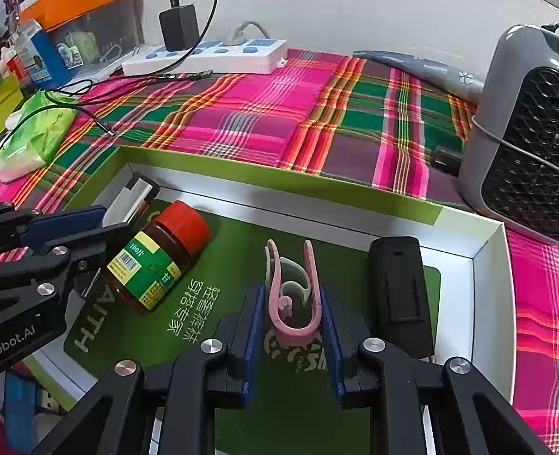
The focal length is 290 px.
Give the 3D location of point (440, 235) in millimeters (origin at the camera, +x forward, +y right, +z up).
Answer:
(135, 86, -5)

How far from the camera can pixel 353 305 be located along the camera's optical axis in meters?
0.132

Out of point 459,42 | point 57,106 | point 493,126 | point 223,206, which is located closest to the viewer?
point 493,126

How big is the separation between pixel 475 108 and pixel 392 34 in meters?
0.239

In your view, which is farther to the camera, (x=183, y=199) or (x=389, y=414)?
(x=183, y=199)

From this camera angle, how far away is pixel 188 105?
0.851 ft

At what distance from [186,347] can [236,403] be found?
0.066 meters

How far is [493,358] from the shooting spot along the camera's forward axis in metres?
0.089

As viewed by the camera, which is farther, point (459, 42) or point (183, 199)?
point (459, 42)

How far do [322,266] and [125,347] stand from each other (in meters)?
0.112

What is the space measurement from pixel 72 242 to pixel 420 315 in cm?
15.5

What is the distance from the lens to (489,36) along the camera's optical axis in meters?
0.306

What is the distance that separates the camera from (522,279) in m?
0.127

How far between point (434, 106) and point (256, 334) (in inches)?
11.53

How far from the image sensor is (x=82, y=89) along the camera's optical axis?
0.364 m

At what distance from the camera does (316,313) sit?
0.347 feet

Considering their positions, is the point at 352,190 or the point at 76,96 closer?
the point at 352,190

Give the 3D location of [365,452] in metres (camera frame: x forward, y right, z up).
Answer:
(0.089, 0.035, -0.096)

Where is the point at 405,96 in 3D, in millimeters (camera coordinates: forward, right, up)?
(266, 137, 143)

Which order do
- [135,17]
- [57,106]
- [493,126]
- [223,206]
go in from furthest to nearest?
1. [135,17]
2. [57,106]
3. [223,206]
4. [493,126]

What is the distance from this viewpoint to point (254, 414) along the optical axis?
0.104 metres

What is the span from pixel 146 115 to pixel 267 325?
24.8 cm

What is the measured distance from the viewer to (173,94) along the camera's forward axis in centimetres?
28.6
